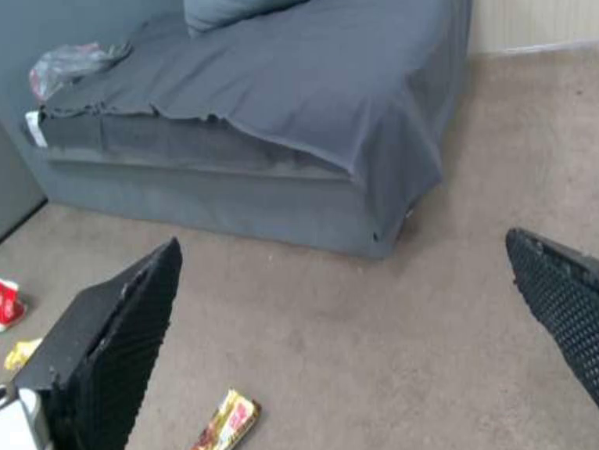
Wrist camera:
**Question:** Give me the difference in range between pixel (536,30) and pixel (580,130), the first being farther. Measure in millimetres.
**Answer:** about 277 millimeters

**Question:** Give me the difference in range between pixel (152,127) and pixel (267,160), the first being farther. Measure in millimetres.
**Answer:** about 123 millimeters

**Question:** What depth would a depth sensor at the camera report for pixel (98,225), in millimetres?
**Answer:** about 1252 millimeters

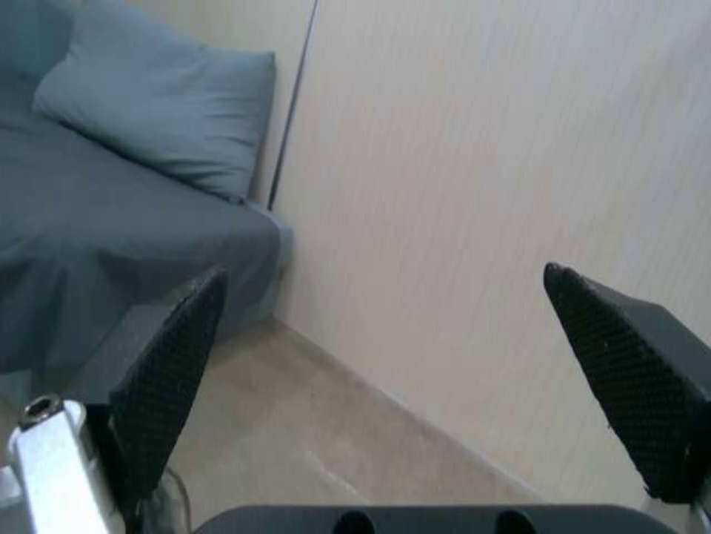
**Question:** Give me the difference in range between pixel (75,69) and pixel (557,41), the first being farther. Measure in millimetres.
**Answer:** about 169 millimeters

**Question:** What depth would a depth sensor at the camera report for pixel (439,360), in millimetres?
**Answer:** about 1126 millimeters

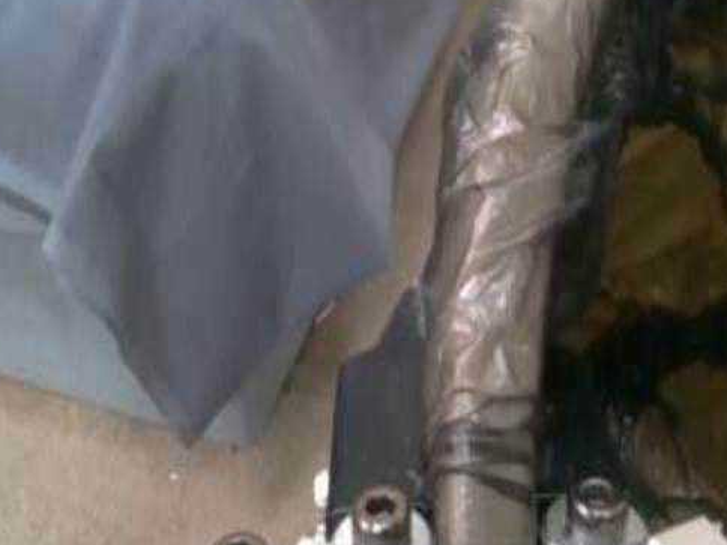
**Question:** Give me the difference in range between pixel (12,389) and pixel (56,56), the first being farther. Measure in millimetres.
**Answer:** about 283 millimeters

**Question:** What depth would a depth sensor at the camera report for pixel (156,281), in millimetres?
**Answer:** about 336 millimeters

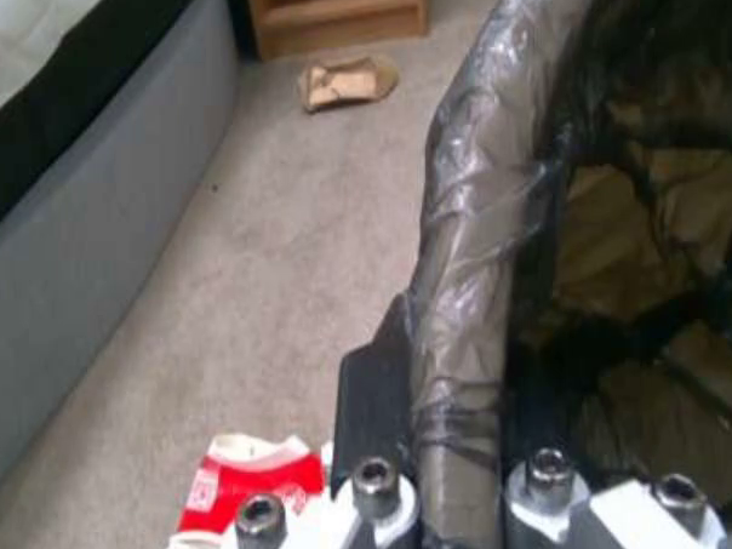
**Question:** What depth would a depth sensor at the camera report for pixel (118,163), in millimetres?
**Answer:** about 852 millimeters

